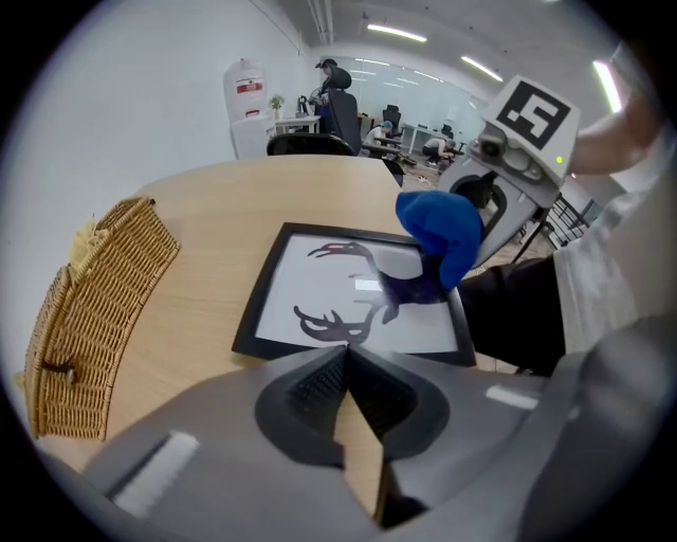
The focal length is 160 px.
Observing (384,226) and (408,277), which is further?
(384,226)

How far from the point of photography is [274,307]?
0.131 metres

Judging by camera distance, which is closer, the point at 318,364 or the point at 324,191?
the point at 318,364

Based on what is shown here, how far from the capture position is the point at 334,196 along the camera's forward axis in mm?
261

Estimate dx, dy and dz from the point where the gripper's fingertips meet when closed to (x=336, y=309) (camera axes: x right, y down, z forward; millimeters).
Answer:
(-11, -19, 25)

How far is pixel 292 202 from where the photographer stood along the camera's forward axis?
0.798ft

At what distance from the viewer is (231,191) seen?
269 millimetres

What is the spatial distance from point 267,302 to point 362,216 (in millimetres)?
176

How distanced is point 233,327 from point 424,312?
0.176m

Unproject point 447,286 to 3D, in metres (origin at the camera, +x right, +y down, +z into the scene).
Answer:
(0.110, 0.017, 0.146)

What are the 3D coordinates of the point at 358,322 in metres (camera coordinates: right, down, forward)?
(0.014, 0.044, 0.129)

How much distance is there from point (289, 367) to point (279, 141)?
0.811 meters

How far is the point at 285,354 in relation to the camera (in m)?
0.108

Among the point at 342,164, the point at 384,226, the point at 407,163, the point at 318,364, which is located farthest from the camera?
the point at 407,163

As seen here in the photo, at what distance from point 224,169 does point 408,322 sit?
55.3 centimetres

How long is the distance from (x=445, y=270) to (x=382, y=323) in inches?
3.13

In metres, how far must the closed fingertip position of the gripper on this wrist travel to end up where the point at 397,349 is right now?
0.039

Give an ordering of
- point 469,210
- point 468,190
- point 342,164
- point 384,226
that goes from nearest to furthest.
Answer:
point 469,210 → point 468,190 → point 384,226 → point 342,164

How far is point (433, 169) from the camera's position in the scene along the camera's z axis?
291.2cm

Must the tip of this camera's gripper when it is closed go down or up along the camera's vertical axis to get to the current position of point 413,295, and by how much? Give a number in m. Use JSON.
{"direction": "up", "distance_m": 0.028}

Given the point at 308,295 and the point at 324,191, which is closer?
the point at 308,295

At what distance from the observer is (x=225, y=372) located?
0.101 m

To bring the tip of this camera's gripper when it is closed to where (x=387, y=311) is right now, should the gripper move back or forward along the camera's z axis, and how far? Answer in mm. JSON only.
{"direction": "forward", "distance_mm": 27}

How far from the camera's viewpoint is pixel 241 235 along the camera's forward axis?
193 millimetres

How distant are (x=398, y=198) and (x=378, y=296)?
9.9 centimetres

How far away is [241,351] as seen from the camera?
10.3cm

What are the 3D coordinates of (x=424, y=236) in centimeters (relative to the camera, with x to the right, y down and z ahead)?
(7.9, -3.2, 13.8)
